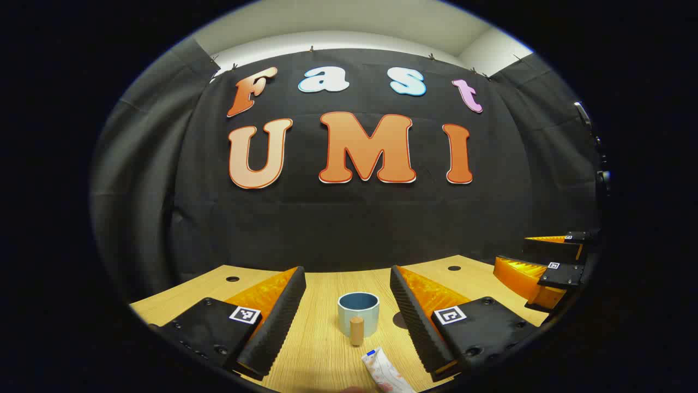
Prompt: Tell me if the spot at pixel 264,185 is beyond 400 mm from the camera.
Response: Yes.

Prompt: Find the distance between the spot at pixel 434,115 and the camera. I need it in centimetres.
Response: 69.6 cm.

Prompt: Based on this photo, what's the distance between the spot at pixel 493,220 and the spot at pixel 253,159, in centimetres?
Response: 124.6 cm.

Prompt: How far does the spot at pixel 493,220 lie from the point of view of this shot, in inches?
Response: 27.4 in.

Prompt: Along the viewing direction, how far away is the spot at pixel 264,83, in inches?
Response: 26.3 in.

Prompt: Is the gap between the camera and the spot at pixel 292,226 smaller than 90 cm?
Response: Yes.

